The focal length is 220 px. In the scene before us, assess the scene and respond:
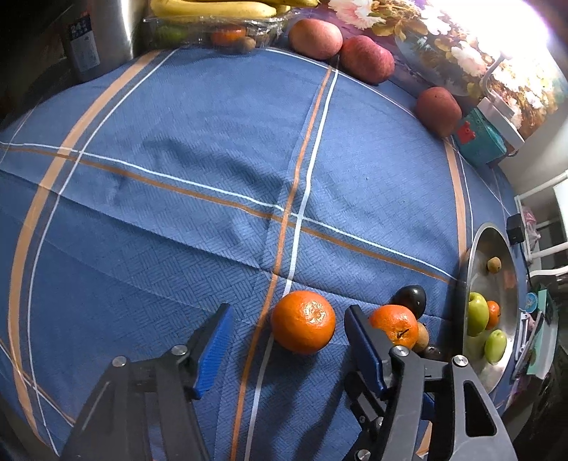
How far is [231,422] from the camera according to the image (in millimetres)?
105

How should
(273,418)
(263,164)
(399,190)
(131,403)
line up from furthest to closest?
(399,190), (263,164), (273,418), (131,403)

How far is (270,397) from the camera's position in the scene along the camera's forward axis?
117 millimetres

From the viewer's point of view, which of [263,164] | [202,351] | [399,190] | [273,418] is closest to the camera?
[202,351]

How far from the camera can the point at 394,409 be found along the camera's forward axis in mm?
47

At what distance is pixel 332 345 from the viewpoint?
135 millimetres

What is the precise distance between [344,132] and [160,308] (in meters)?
0.21

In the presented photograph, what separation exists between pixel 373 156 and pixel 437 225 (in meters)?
0.10

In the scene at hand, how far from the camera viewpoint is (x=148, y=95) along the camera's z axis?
137 millimetres

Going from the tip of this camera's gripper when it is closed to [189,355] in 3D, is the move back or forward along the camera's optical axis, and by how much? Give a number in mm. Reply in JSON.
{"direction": "back", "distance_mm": 58}

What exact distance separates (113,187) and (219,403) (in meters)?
0.17

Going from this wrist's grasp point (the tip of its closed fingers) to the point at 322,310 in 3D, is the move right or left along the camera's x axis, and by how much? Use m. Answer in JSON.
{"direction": "right", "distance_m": 0.019}

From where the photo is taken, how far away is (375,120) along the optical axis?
0.656 feet

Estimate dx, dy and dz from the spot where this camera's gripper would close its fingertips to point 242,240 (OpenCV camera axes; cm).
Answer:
(-2.8, -4.0, 0.3)

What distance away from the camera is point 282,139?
159 millimetres

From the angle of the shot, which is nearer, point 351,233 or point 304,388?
point 304,388

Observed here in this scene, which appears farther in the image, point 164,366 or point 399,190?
point 399,190

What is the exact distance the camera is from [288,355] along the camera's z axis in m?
0.13

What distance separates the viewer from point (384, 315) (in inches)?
5.04

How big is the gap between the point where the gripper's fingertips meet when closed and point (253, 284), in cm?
2.4

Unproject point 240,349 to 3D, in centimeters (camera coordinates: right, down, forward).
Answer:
(-2.9, 6.0, 11.9)

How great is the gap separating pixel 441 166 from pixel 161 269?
1.061ft

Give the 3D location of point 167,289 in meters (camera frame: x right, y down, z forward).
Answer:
(-0.072, 0.024, 0.115)

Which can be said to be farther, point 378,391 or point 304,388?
point 304,388

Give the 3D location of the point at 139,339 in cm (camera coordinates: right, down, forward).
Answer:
(-9.1, 5.6, 10.3)

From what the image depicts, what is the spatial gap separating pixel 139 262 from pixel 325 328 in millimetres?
118

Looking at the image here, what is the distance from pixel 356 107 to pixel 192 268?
22.9 centimetres
